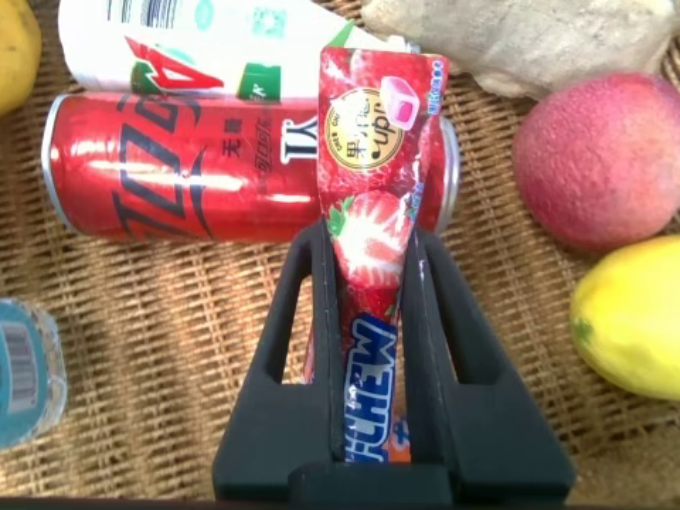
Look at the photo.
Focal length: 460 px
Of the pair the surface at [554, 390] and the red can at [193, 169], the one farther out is the surface at [554, 390].
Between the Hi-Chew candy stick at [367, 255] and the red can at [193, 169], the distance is eighty-three millimetres.
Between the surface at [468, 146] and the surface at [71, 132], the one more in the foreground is the surface at [71, 132].
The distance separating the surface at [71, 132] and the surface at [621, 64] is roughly two hundred twenty millimetres.
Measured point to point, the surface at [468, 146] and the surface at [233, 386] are one hundred sixty-one millimetres apart.
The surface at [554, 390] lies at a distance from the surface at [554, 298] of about forty-three millimetres.
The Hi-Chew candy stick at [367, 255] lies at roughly one hundred eleven millimetres from the camera.
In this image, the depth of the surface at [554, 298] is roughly two hundred twenty-one millimetres.
